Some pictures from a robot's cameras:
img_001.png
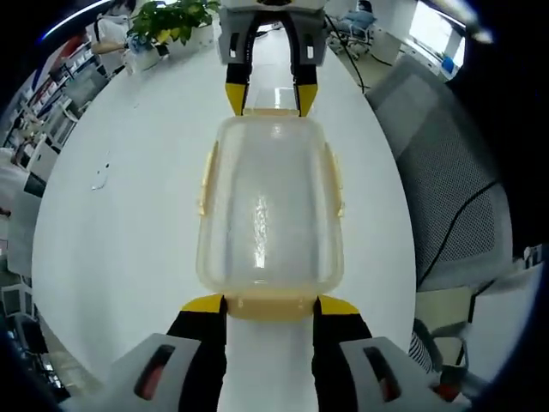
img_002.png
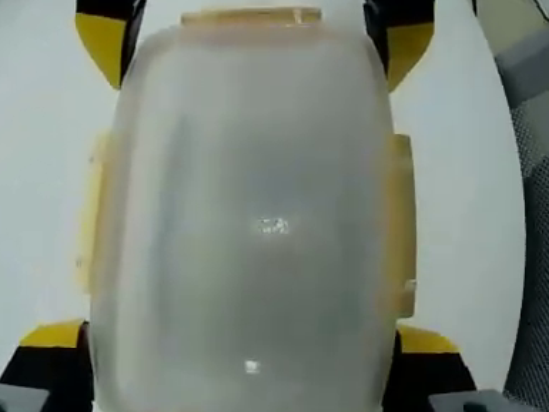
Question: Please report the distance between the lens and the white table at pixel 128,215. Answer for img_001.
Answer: 9.2 inches.

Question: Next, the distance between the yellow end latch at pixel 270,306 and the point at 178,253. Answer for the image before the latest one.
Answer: 6.4 inches.

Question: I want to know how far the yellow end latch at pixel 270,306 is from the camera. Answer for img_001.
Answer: 4.3 inches.

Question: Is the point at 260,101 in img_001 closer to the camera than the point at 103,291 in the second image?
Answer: No.

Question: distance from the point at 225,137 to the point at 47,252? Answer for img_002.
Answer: 6.1 inches.

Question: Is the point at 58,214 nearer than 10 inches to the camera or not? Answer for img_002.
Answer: Yes.

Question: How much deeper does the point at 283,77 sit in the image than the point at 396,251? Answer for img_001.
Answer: 5.3 inches.

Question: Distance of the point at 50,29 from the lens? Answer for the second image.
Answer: 8.2 inches.

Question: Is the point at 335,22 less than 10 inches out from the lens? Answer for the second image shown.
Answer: Yes.

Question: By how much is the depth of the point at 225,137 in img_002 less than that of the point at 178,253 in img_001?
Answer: 3.3 inches.

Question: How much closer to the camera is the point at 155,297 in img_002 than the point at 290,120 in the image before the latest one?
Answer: 2.3 inches.

